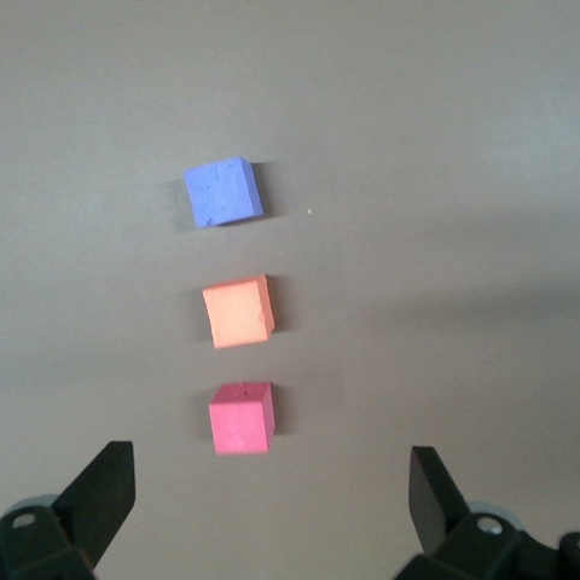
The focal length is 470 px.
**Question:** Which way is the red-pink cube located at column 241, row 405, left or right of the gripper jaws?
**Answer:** left

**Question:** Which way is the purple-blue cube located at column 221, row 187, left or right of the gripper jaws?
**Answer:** left

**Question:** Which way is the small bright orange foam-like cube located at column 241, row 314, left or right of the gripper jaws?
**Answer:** left

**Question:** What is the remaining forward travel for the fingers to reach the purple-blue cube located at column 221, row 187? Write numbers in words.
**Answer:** thirty-two centimetres

